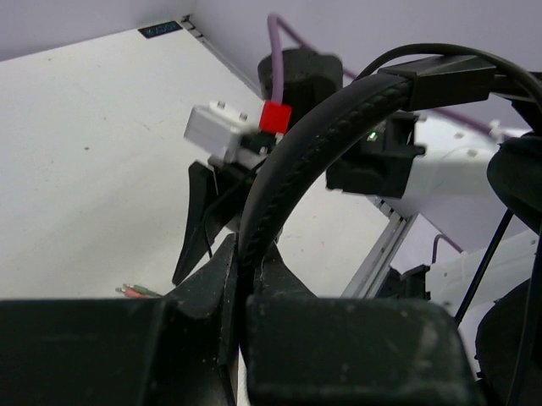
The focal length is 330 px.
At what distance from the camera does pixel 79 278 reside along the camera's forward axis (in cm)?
44.7

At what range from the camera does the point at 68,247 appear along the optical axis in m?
0.461

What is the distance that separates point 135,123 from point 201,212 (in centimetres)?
39.2

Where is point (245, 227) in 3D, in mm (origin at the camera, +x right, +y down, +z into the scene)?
(-6, 7, 109)

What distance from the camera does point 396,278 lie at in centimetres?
65.1

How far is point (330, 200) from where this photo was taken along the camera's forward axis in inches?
27.55

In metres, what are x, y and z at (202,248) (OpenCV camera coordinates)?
(-0.060, 0.041, 0.321)

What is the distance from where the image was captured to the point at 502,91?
0.338ft

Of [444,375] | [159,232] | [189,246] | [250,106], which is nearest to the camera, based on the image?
[444,375]

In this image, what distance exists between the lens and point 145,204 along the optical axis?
0.536 m

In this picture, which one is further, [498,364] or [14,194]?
[14,194]

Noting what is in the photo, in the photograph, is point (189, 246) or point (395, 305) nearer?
point (395, 305)

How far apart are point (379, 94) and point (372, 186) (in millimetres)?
220

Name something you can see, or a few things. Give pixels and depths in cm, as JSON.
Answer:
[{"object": "padded headband", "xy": [313, 128], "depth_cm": 10.0}]

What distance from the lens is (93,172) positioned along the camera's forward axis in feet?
1.730

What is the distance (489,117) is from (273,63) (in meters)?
0.511

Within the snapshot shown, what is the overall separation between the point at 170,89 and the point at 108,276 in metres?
0.401

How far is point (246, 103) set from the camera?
0.747 meters
